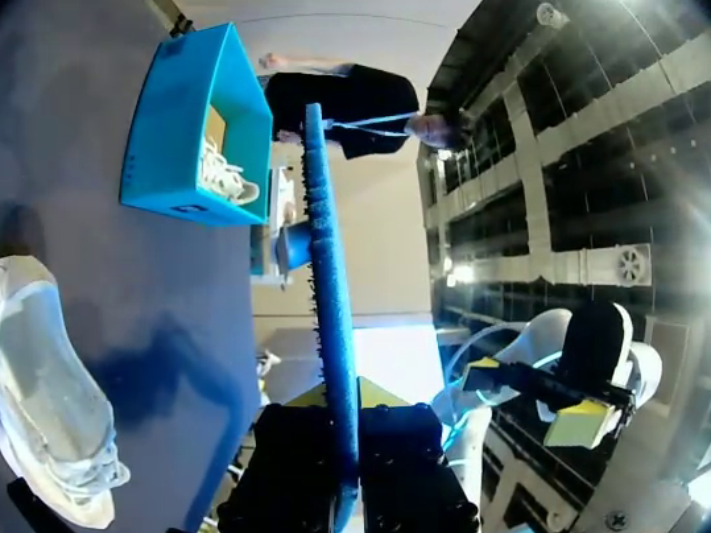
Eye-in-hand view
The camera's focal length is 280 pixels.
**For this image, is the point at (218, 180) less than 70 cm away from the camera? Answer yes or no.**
yes

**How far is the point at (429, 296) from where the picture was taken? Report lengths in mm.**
2464 mm

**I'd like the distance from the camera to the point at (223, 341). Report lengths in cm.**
67.2 cm

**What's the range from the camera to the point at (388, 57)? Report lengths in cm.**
169.6 cm

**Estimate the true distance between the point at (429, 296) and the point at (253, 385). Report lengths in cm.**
188.0 cm

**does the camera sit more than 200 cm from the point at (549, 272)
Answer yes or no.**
yes

